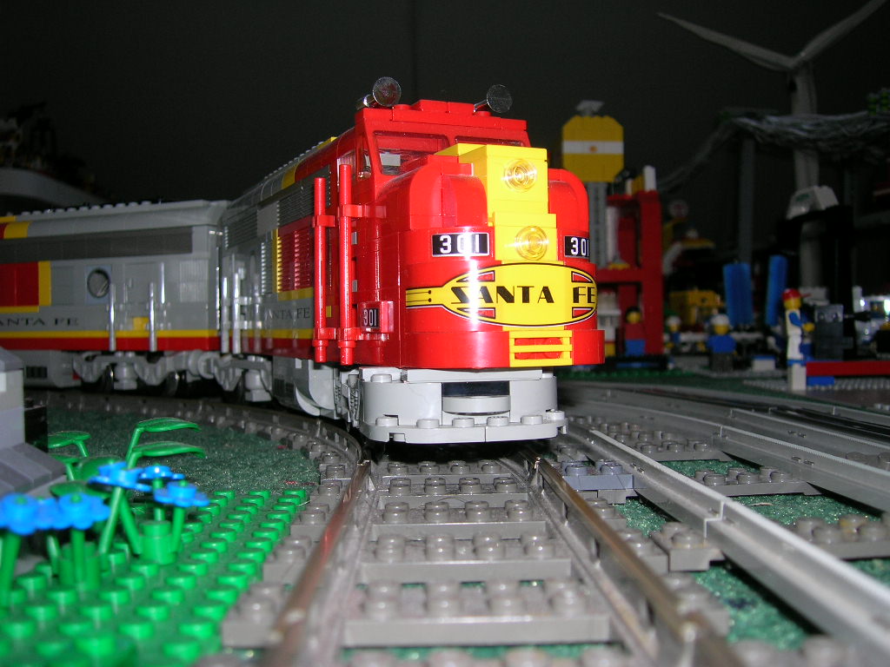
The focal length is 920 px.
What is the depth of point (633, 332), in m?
0.779
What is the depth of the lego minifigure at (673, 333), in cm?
88.5
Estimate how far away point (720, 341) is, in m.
0.683
